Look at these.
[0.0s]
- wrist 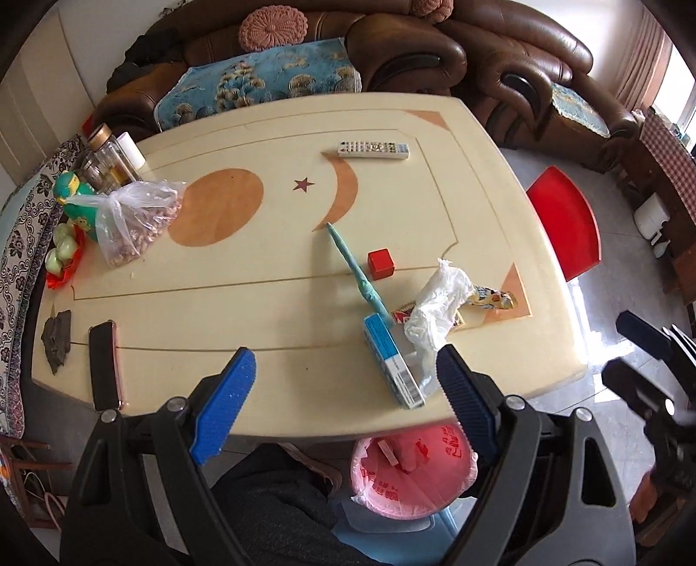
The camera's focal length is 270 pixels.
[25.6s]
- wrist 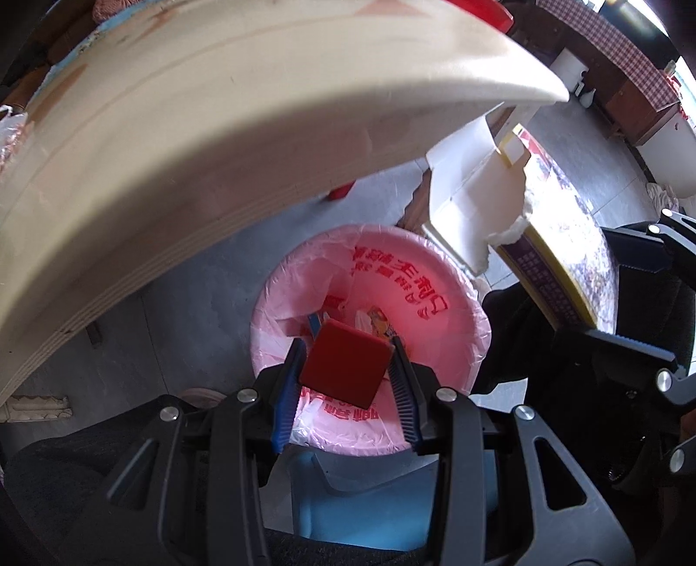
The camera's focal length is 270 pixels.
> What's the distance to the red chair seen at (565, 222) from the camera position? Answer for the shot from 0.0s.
0.483 metres
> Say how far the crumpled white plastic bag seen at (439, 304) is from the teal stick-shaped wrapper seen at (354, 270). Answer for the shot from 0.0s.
0.118 metres
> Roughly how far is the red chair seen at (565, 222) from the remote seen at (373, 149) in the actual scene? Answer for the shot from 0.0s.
0.495 metres
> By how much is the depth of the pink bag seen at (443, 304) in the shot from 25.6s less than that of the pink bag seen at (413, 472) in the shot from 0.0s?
0.250 metres
